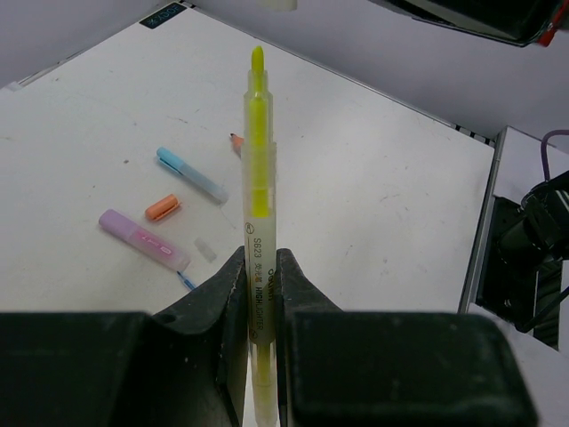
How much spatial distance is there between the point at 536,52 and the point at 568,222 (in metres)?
0.329

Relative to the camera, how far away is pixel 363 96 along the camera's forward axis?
2.111 ft

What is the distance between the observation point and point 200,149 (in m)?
0.515

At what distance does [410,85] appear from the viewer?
67.3 cm

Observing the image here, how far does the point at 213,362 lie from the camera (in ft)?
0.205

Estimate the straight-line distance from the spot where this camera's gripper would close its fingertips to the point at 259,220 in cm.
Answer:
5.1

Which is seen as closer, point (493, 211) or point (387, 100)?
point (493, 211)

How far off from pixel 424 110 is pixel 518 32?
24.86 inches

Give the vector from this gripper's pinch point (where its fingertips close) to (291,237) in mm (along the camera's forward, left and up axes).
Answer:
(309, -23, -10)

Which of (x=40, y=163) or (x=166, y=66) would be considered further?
(x=166, y=66)

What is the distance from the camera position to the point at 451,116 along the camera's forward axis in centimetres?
67.9

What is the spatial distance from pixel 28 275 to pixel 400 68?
674 mm

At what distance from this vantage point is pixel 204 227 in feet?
1.465

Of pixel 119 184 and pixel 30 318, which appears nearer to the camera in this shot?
pixel 30 318

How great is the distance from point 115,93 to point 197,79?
136 millimetres

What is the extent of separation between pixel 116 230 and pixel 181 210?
82 mm

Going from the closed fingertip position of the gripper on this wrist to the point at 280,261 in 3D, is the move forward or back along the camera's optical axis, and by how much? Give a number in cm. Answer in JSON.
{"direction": "back", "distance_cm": 2.7}

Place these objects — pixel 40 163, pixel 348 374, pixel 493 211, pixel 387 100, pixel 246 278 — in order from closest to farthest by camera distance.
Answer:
pixel 348 374
pixel 246 278
pixel 40 163
pixel 493 211
pixel 387 100

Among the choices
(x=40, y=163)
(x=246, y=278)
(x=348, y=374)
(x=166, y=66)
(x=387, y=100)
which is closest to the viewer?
(x=348, y=374)

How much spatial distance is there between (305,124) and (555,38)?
0.397 m

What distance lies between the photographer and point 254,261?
108 millimetres

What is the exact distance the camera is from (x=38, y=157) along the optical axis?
1.519 feet

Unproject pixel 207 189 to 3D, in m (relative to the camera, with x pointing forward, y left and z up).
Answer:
(0.465, 0.093, 0.037)

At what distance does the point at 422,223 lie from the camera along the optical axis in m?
0.505

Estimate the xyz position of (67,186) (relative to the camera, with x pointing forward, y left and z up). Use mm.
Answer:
(447, 272, 39)

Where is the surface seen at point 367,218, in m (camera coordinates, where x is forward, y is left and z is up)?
(0.495, -0.127, -0.002)

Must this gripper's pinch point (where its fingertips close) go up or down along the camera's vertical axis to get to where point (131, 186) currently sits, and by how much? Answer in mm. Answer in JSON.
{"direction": "up", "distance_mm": 57}
